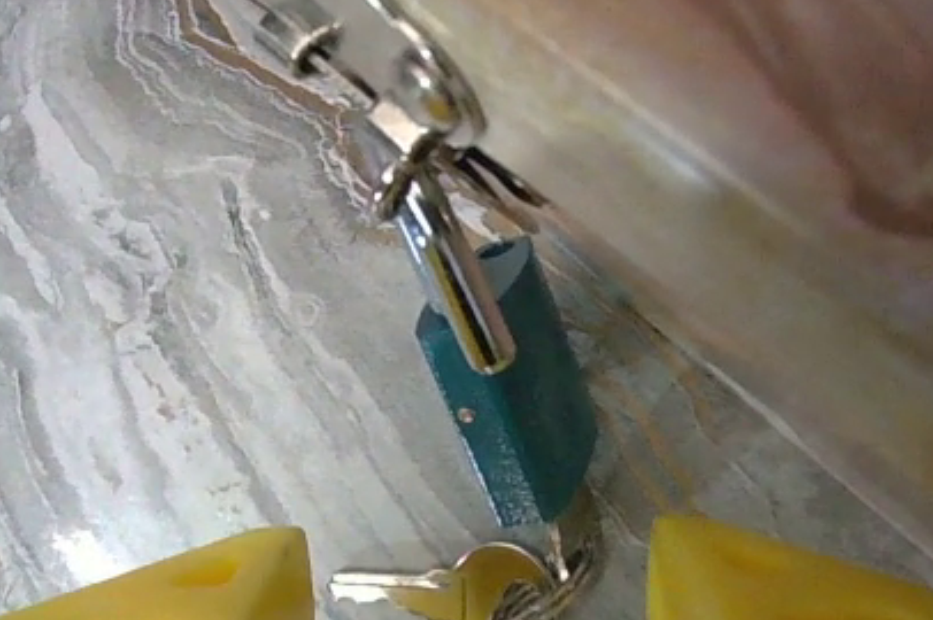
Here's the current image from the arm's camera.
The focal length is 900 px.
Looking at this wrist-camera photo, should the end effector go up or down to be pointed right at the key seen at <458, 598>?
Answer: down
